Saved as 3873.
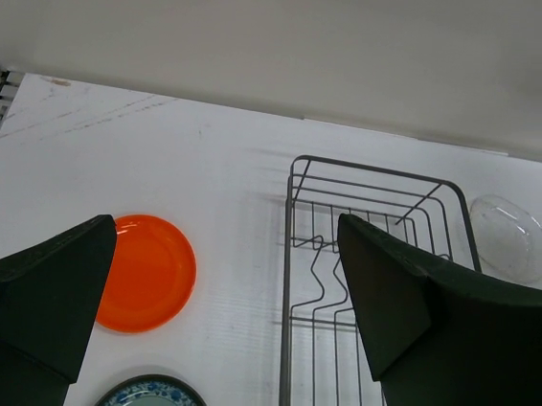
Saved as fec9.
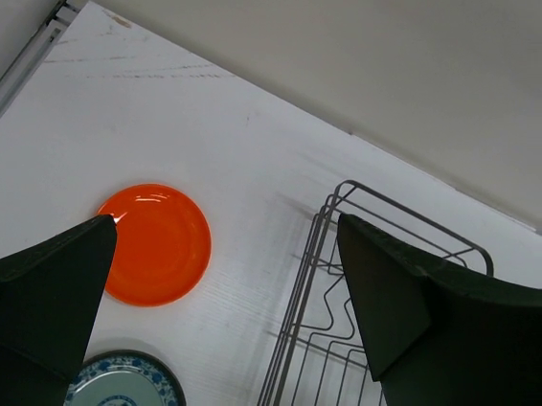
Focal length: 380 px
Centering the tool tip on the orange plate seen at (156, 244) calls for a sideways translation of 98 mm left.
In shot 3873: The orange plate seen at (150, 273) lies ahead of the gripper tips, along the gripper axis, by 136 mm.
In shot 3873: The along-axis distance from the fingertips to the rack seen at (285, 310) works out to 93 mm.
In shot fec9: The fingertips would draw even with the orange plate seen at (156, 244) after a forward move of 157 mm.
